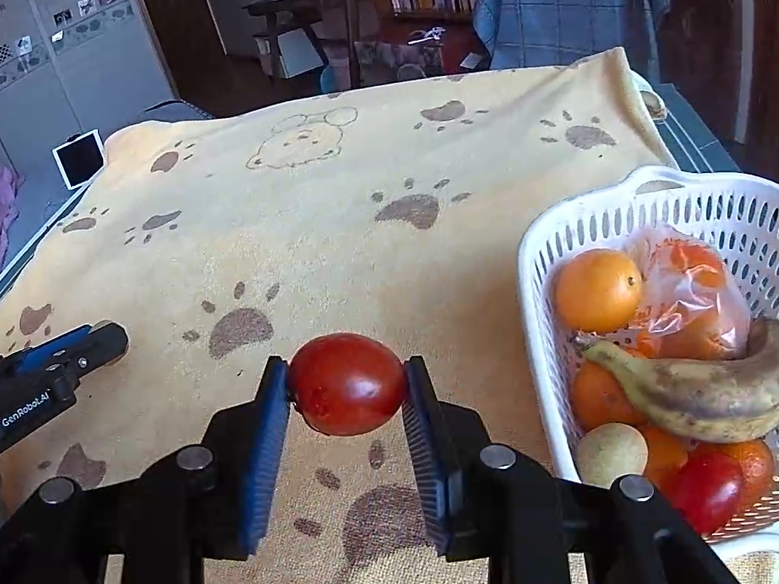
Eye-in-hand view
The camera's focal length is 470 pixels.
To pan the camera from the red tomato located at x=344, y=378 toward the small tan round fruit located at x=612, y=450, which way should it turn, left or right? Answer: right
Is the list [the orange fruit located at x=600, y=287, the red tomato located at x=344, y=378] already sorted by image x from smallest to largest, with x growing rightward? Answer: no
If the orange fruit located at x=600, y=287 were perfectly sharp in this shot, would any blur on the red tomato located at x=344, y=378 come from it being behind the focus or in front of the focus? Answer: in front of the focus
